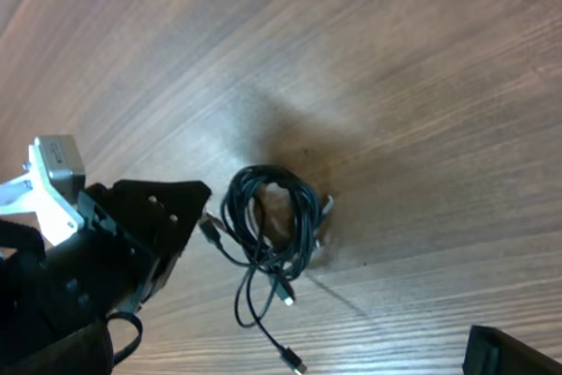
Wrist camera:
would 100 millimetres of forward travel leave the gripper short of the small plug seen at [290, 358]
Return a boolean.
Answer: True
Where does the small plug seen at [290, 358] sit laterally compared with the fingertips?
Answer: Estimate: 6 millimetres left.
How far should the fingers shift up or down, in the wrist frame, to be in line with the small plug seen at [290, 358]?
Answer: That's 221 millimetres down, gripper frame.
